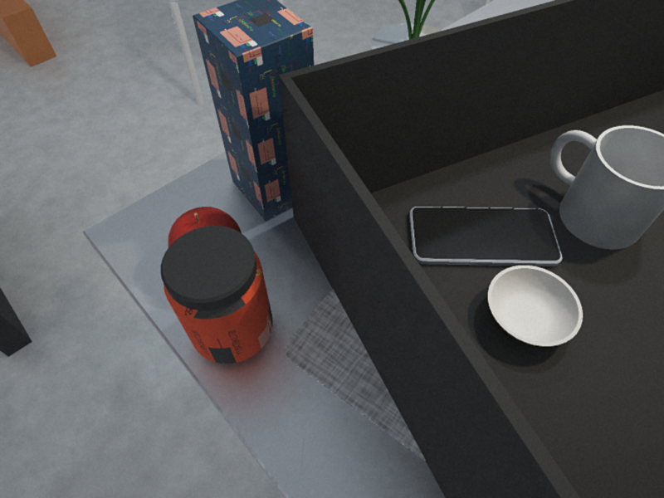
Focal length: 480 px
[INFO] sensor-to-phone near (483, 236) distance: 0.47 m
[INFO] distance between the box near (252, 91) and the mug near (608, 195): 0.33 m
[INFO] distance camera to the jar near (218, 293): 0.33 m
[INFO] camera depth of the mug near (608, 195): 0.43 m
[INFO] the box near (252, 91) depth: 0.38 m
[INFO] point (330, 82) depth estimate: 0.38 m
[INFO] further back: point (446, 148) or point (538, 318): point (446, 148)
